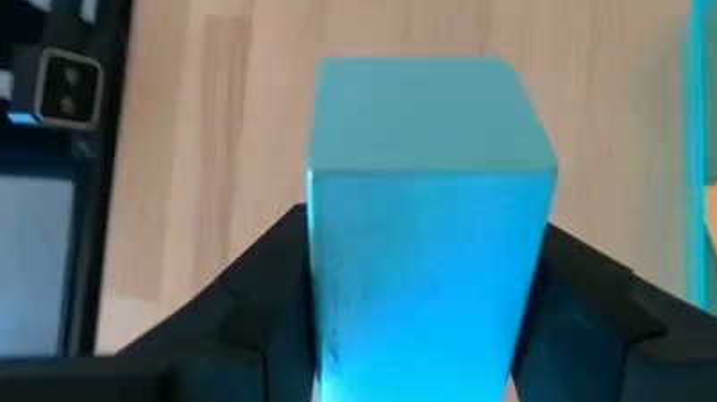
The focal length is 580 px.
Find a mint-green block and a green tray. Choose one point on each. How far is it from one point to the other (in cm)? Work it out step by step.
Mint-green block: at (431, 243), depth ≈ 7.7 cm
Green tray: at (701, 136), depth ≈ 21.1 cm
Difference in the image plane ≈ 12.2 cm
Depth difference = 21.1 - 7.7 = 13.4 cm
Straight-line distance = √(difference in the image plane² + depth difference²) = √(12.2² + 13.4²) = 18.1 cm
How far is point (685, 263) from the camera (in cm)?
25.9
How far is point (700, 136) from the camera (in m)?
0.21
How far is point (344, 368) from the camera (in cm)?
9.1
